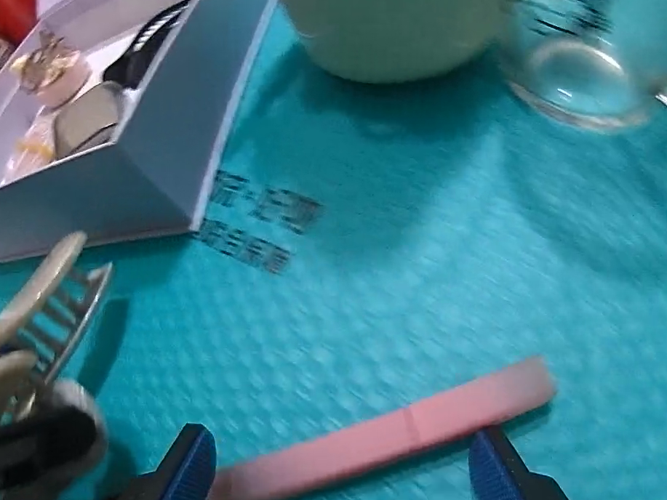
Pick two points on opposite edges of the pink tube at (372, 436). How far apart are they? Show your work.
Physical size ≈ 1.4 cm
Edge pixels: (366, 420), (383, 466)
Size in the image = √((383 - 366)² + (466 - 420)²) = 49 px
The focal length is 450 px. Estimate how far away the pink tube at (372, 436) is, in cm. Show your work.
Depth = focal length × physical size / size in the image = 450 × 1.4 / 49 = 12.9 cm
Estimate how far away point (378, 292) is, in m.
0.147
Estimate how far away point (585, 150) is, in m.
0.145
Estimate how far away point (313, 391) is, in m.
0.141
